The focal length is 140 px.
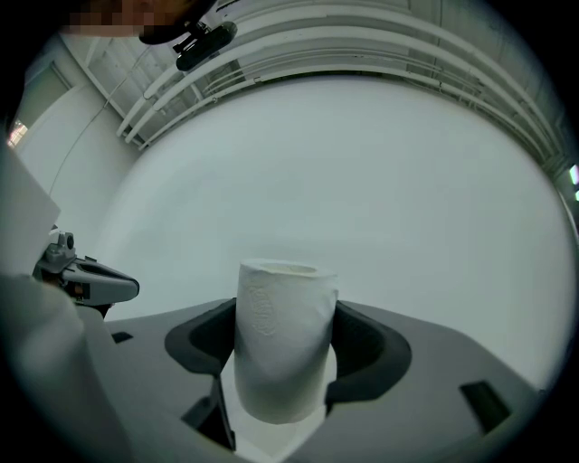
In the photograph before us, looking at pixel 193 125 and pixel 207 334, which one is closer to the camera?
pixel 207 334

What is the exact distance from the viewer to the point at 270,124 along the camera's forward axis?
394 mm

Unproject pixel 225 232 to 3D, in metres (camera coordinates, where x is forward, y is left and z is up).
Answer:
(0.245, 0.120, -0.002)

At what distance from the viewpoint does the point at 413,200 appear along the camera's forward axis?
19.6 cm

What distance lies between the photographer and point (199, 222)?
269 mm

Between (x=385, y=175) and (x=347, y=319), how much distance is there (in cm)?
27.2

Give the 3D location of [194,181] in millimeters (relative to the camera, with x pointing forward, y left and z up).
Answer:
(341, 279, 148)

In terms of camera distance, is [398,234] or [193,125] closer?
[398,234]

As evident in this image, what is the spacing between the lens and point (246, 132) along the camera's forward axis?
40.4 cm

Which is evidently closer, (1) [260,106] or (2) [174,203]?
(2) [174,203]

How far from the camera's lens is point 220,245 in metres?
0.237

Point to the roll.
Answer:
(283, 339)

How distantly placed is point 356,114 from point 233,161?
420mm

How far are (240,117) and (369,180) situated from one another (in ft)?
2.147

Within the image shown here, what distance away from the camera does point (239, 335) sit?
89mm

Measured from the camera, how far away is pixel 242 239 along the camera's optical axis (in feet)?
0.763

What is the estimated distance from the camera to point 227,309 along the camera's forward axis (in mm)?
87

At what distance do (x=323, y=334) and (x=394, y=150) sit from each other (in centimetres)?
38.6
